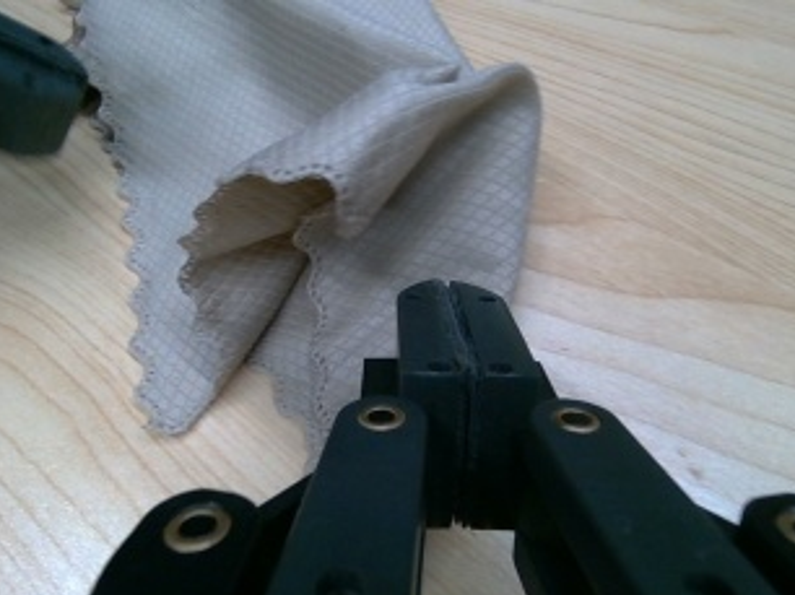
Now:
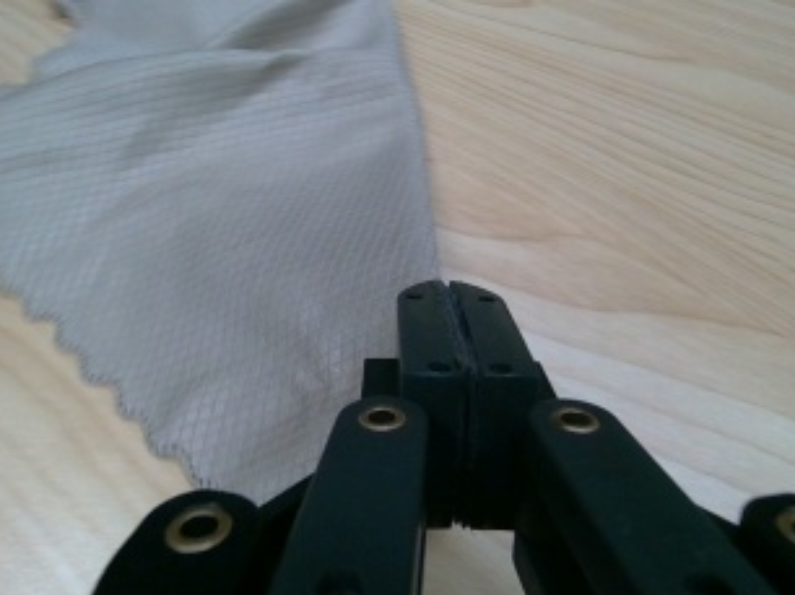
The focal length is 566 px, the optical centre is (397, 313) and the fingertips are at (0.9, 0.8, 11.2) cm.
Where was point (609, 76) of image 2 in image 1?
[642, 51]
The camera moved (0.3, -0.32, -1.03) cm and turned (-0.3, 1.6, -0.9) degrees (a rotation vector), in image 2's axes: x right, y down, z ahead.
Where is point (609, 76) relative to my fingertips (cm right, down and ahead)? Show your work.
In image 1: (642, 51)
Lens distortion: small
Without the rotation = (642, 51) rotated by (0.3, -1.6, 0.9) degrees = (628, 54)
Disparity in y = 54 - 76 = -22 px
Pixels from centre = 54 - 313 = -259 px
Depth = (focal length * move down - pixels from centre * move ahead) / disparity = (566 * (-0.32) - (-259) * (-1.03)) / (-22) = (-181.12 - 266.77) / (-22) = -447.89 / (-22) = 20.4 cm
Right of the camera = (x - centre x) * depth / focal length = (609 - 397) * 20.4 / 566 = 7.6 cm
Down from the camera = (y - centre y) * depth / focal length = (76 - 313) * 20.4 / 566 = -8.5 cm
From the fingertips = (right, down, depth) - fingertips = (7.6, -8.5, 20.4) - (0.9, 0.8, 11.2) = (6.7, -9.3, 9.2) cm
Would closing now pinch that exact spot? no
